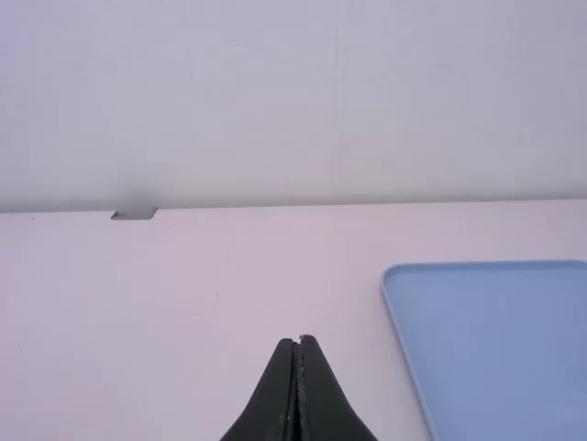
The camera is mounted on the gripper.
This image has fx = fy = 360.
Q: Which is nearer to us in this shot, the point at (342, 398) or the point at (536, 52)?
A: point at (342, 398)
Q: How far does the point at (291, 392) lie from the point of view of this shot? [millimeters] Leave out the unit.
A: 68
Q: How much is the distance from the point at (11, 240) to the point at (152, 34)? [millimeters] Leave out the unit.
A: 350
